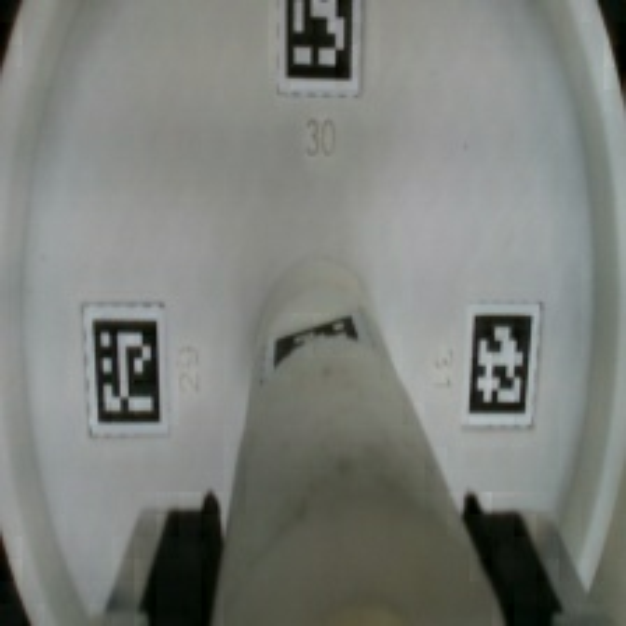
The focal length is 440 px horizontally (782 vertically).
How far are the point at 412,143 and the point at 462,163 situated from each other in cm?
1.7

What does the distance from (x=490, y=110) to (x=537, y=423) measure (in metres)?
0.06

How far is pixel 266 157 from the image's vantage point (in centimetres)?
13.8

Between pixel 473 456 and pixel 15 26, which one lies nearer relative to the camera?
pixel 15 26

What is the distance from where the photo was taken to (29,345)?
138mm

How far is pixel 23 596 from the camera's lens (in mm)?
139

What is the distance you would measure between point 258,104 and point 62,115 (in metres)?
0.06

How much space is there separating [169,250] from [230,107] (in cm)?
3.2

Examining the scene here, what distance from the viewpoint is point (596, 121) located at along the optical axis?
0.446 feet

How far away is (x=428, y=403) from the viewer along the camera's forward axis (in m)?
0.15

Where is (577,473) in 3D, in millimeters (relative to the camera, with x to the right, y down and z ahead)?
(92, 33, 157)

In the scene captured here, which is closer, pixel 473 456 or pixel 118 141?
pixel 118 141

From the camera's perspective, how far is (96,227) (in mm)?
137

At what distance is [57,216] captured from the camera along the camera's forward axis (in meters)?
0.14

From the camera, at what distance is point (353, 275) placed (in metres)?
0.14

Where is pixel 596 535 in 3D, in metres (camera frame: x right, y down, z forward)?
(0.094, 0.043, 0.149)

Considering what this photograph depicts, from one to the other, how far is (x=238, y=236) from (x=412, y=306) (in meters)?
0.06

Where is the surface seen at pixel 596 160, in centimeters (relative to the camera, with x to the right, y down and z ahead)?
(8.8, -2.6, 14.0)

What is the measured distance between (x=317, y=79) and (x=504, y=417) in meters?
0.09

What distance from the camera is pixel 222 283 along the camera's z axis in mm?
142

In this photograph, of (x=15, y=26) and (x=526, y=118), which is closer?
(x=15, y=26)
